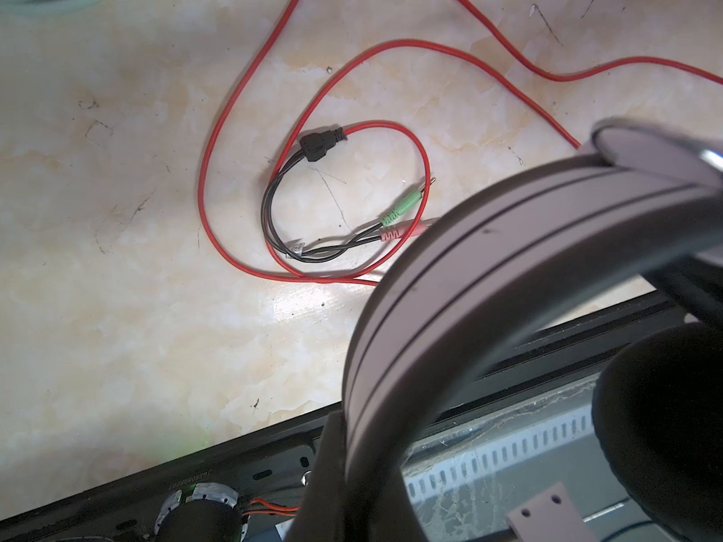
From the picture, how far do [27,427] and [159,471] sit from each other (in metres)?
0.096

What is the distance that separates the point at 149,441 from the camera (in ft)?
0.780

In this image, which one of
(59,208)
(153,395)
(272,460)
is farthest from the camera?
(272,460)

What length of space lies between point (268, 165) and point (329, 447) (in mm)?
169

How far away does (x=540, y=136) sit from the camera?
0.230 metres

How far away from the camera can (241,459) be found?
252mm

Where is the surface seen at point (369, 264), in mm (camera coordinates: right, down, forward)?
(6, -5, 231)

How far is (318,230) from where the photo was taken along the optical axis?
0.216 metres

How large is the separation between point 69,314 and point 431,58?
291 mm

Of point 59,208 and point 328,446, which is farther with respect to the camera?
point 59,208

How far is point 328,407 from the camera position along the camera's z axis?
26.2 centimetres

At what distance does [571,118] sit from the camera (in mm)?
231

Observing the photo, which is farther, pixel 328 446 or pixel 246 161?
pixel 246 161

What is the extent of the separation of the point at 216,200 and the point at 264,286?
0.211ft

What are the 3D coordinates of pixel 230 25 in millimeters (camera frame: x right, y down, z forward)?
(-77, -135, 170)

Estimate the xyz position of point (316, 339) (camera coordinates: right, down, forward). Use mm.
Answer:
(-36, 50, 241)

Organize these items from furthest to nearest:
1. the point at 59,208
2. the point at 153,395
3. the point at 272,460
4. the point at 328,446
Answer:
the point at 272,460 → the point at 153,395 → the point at 59,208 → the point at 328,446

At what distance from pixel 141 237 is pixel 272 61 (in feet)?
0.444

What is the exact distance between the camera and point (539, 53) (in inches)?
8.33

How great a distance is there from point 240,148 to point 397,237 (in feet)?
0.399

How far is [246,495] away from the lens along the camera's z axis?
0.256 meters

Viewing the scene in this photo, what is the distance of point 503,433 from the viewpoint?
1.010ft
